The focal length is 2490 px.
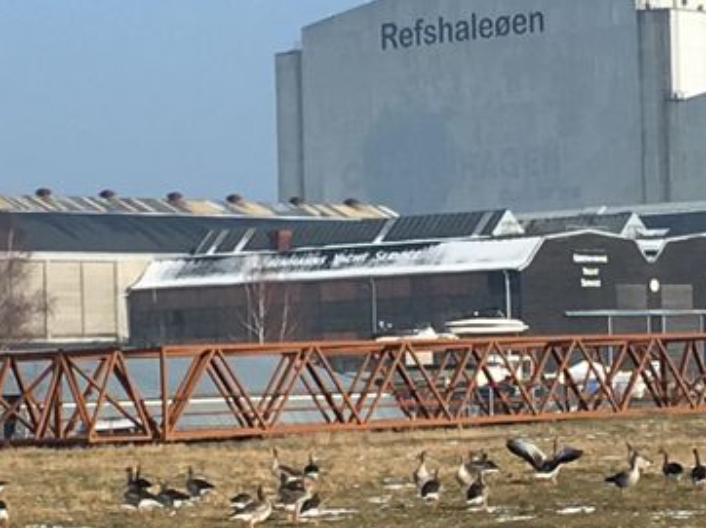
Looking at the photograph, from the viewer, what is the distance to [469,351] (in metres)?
72.4

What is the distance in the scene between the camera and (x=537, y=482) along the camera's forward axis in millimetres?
39217

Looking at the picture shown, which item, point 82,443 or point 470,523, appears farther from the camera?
point 82,443

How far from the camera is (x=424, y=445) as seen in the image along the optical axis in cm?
5410

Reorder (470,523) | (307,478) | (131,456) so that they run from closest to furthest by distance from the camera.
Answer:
(470,523)
(307,478)
(131,456)

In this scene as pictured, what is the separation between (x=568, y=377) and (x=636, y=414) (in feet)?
10.6

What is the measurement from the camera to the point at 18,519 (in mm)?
34493

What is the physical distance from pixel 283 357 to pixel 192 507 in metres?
34.8

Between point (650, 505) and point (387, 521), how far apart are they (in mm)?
3636

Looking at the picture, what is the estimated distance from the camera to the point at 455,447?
52735 mm

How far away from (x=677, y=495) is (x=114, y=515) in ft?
26.1

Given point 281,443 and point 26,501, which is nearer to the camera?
point 26,501

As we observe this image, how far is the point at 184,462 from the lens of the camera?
48680 millimetres

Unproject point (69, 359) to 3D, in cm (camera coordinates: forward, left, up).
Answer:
(5796, 663, -223)

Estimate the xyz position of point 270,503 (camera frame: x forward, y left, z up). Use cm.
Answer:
(3301, 110, -319)

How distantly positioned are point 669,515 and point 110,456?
21.8m

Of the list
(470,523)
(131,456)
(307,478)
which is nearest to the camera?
(470,523)

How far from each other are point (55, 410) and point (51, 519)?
24.3 m

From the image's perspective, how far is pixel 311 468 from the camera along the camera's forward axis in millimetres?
38361

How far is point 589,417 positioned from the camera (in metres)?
67.9

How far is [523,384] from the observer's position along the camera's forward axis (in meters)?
69.9

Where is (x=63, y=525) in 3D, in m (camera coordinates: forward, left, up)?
(33.70, 3.93, -3.55)

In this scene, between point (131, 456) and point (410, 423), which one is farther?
point (410, 423)
